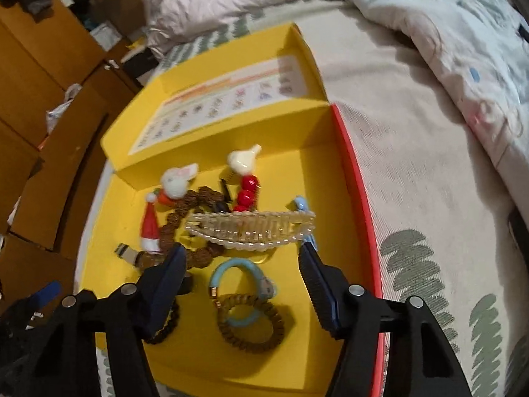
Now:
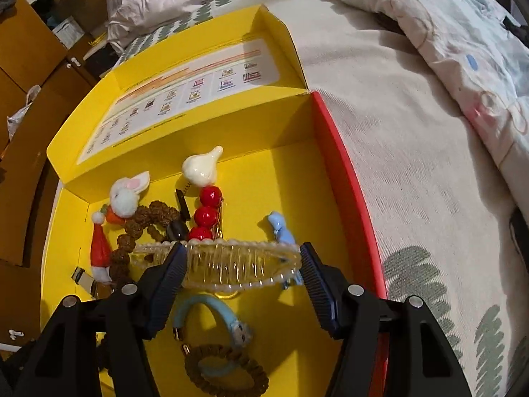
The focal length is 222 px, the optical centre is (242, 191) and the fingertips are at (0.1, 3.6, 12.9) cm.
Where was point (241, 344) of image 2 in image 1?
[266, 294]
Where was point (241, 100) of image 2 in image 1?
[276, 109]
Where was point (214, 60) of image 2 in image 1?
[252, 73]
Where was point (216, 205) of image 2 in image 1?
[254, 190]
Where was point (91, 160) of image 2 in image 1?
[144, 151]
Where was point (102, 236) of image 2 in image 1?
[153, 214]
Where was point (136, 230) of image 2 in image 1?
[184, 209]
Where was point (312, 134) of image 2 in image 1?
[332, 139]
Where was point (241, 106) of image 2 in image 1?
[276, 114]
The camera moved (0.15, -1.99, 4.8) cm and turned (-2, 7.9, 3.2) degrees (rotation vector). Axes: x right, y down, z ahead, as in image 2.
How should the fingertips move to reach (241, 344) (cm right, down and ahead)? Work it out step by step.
Same point in image 1: (266, 294)
Lens distortion: too large to triangulate
Depth: about 11.3 cm
Right of the camera: about -0.1 cm
Down from the camera: about 9.5 cm
From the fingertips = (right, down, depth) - fingertips = (-0.1, 9.5, 11.3) - (0.1, 3.6, 12.9) = (-0.2, 5.9, -1.6) cm
Would closing now pinch that exact spot? no
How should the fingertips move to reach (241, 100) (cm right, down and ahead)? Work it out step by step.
Same point in image 1: (276, 109)
Lens distortion: small
Without the rotation = (276, 109) rotated by (2, -7.9, -3.2) degrees = (241, 100)
Disparity in x = 241 - 241 = 0 px, too small to triangulate
Depth: about 17.5 cm
Right of the camera: about -0.1 cm
Down from the camera: about -7.6 cm
From the fingertips = (right, down, depth) - fingertips = (-0.1, -7.6, 17.5) - (0.1, 3.6, 12.9) = (-0.2, -11.2, 4.6) cm
Would closing now pinch that exact spot? no
